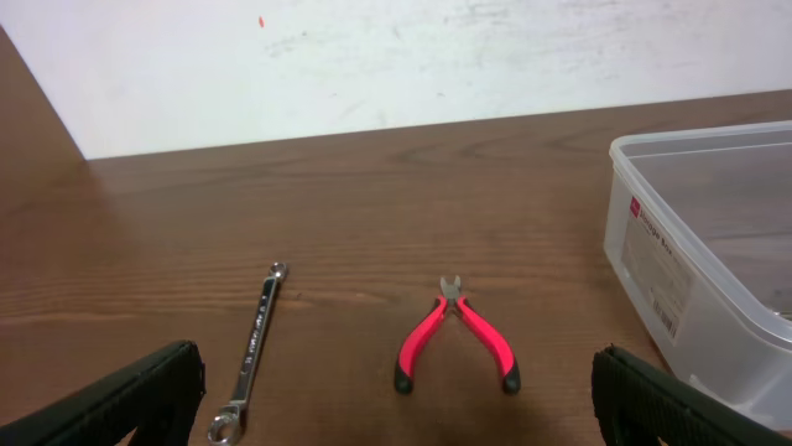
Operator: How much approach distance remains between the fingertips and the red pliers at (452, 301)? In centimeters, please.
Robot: For the fingertips to be even with the red pliers at (452, 301), the arm must advance 18.1cm.
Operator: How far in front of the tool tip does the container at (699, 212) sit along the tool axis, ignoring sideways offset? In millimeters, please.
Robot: The remaining forward travel before the fingers are even with the container at (699, 212) is 236mm.
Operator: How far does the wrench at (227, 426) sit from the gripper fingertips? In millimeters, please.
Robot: Right now, the wrench at (227, 426) is 212mm from the gripper tips.
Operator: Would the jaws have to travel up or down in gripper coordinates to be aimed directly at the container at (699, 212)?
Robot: For pointing at the container at (699, 212), the required vertical shift in the gripper's own frame is down.
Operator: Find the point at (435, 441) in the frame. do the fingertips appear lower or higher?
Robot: The fingertips are higher in the frame.
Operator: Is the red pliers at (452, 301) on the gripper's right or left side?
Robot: To bring the tool in line with the red pliers at (452, 301), nudge it right.
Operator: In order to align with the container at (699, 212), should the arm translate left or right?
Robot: To bring the tool in line with the container at (699, 212), nudge it right.
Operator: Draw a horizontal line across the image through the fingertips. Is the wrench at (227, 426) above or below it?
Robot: In the image, the wrench at (227, 426) is below the fingertips.
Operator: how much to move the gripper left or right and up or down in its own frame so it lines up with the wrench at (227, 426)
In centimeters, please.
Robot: Aligning the claw with the wrench at (227, 426) in the tool frame takes 10.8cm left and 15.3cm down.
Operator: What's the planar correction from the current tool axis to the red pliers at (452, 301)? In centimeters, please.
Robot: The sideways and vertical offset from the gripper's axis to the red pliers at (452, 301) is 4.1cm right and 11.7cm down.
